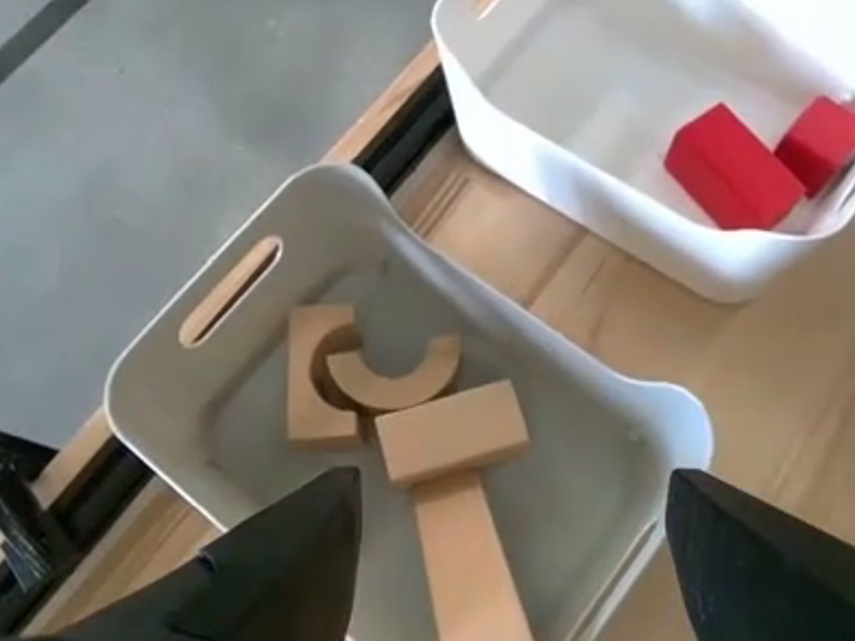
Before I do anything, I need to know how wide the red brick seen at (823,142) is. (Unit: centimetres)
3.8 cm

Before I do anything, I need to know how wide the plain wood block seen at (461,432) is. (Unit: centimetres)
3.2 cm

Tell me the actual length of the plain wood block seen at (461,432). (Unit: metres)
0.063 m

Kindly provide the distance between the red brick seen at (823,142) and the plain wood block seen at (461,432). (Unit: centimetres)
22.3 cm

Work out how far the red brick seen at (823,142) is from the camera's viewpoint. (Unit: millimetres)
336 mm

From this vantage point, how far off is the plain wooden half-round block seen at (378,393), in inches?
12.3 in

